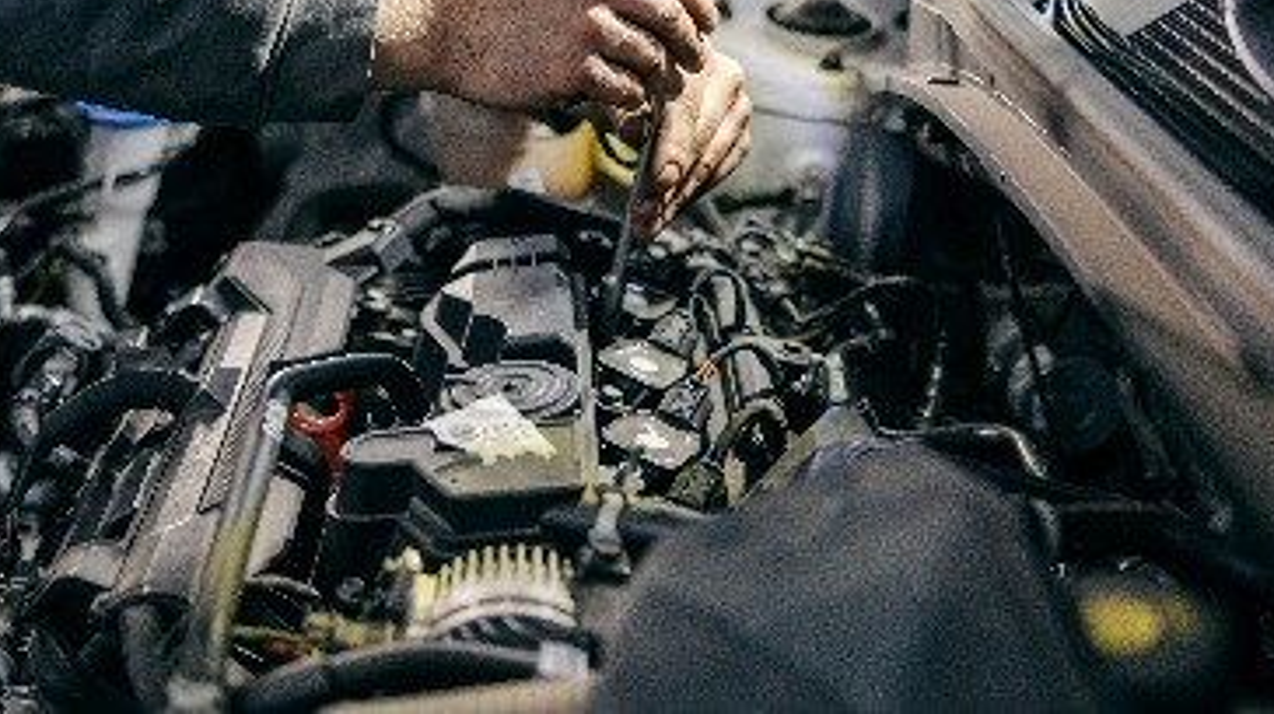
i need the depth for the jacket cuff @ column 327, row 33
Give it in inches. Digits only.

39.3

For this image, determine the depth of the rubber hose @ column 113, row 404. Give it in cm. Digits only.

95.6

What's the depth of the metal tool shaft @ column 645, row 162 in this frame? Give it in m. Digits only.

1.061

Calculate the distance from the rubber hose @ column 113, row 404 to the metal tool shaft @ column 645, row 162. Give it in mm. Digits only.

295

